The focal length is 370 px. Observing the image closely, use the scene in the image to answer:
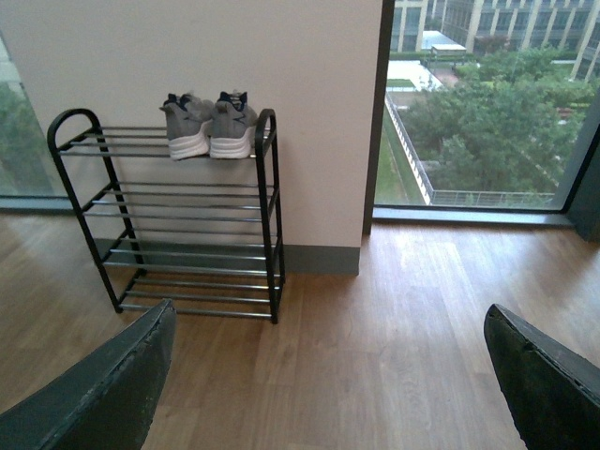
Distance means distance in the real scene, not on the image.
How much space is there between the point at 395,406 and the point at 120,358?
900 mm

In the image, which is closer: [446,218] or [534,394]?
[534,394]

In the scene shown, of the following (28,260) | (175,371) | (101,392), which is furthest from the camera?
(28,260)

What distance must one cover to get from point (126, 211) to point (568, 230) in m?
1.576

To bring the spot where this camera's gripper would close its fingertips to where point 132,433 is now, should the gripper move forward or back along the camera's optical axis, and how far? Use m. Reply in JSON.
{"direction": "back", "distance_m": 0.021}

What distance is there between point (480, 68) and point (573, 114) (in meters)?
0.371

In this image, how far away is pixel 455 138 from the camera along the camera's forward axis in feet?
4.314

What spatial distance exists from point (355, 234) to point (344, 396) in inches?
17.77

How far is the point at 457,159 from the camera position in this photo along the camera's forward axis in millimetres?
1356

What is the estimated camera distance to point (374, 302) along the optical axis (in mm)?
1124

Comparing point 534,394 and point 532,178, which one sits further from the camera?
point 532,178

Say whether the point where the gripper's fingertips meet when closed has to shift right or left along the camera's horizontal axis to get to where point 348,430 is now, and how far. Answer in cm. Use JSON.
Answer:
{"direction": "right", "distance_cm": 9.7}

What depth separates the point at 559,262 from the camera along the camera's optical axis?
1.261 m

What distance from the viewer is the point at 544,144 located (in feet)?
4.283

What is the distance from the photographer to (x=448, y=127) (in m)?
1.296

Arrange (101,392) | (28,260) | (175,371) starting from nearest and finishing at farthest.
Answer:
(101,392) < (175,371) < (28,260)

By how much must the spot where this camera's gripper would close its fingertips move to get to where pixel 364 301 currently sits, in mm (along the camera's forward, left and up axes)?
(1028, -185, -195)

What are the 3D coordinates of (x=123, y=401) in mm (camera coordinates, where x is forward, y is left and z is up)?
(75, 36, -35)

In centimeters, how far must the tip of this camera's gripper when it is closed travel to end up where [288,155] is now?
89.7

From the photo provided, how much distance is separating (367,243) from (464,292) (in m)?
0.370

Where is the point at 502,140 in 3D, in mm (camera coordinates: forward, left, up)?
(1306, -714, 315)

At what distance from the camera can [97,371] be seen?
0.232ft

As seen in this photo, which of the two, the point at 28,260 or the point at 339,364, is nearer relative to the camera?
the point at 339,364

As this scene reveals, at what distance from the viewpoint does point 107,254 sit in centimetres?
109.3

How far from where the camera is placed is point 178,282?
3.880 feet

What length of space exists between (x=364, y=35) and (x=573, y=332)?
96.0 centimetres

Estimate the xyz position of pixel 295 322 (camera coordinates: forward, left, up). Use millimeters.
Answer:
(1069, 13, -265)
